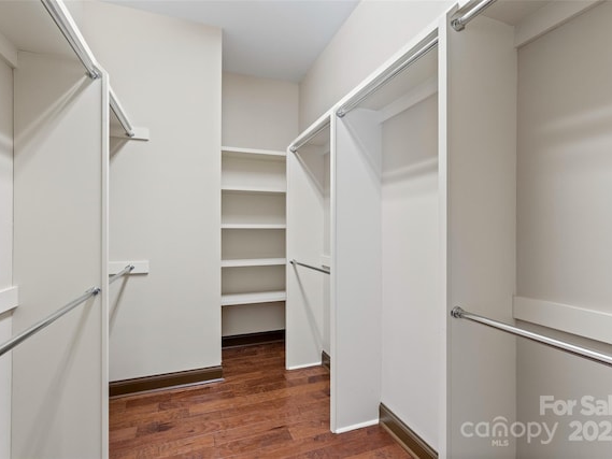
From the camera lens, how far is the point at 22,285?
1323 millimetres

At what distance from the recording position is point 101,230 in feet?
4.59

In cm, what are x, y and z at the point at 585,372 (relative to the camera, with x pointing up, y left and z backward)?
(-44, -86, -94)

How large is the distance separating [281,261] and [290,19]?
1.92m

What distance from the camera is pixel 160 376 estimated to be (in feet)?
7.34

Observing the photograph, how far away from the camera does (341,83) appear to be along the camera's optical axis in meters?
2.27

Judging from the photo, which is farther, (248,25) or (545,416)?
(248,25)

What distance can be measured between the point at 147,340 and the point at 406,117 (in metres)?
2.26

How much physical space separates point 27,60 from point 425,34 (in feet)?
5.37

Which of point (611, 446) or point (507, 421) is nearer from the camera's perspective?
point (611, 446)

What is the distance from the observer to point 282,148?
3171 millimetres

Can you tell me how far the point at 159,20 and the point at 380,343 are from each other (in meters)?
2.70

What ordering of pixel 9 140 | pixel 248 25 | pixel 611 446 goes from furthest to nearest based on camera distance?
1. pixel 248 25
2. pixel 9 140
3. pixel 611 446

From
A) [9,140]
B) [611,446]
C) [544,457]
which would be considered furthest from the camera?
[9,140]

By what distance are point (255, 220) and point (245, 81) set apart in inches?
54.6

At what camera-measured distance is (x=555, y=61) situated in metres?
0.99

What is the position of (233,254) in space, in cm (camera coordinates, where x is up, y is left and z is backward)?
(-24, 69, -296)

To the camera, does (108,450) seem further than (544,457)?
Yes

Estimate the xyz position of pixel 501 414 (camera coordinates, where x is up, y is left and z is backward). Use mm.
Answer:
(-646, -684, -1076)

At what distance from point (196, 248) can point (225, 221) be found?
0.61 meters

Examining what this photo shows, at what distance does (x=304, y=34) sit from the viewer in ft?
7.90

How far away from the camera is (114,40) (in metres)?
2.16

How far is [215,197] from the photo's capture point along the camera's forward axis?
2382mm
